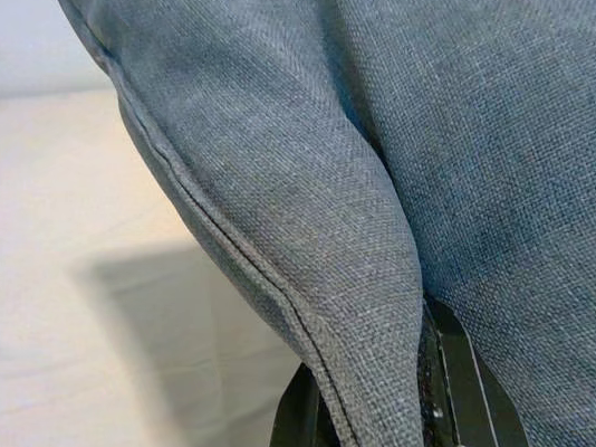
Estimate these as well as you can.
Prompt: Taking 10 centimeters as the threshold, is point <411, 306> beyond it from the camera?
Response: No

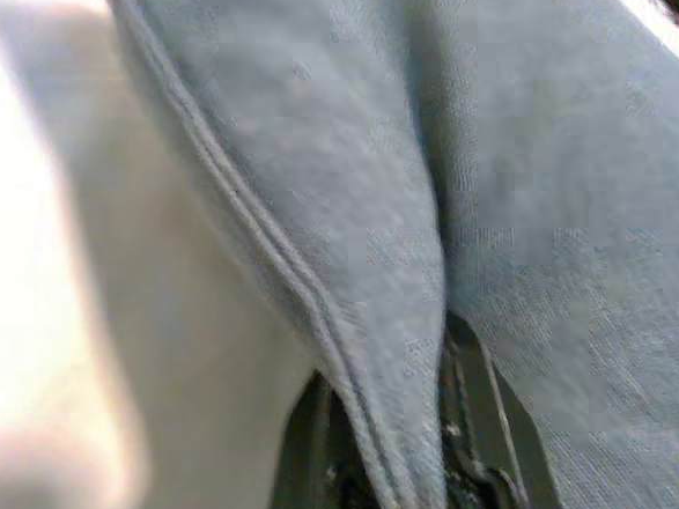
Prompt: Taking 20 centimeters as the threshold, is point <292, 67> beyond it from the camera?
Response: No

